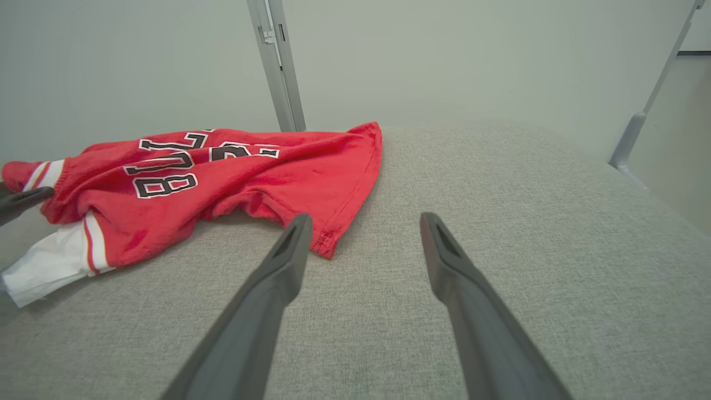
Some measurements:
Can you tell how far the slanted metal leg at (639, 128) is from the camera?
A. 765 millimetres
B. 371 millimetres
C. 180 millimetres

A.

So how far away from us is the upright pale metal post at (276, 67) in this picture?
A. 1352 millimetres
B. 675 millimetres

B.

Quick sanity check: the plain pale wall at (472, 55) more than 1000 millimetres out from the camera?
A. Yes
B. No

B.

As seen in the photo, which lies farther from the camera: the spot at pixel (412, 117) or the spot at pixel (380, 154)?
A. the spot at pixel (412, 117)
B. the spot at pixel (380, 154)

A.

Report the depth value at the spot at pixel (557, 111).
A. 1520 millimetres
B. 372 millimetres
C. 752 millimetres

C.

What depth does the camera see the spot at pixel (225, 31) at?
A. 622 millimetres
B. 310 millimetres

A.

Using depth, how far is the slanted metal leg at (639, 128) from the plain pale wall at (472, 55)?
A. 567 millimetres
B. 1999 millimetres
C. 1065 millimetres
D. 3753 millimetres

A.

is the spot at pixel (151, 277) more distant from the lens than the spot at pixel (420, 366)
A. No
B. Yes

B.

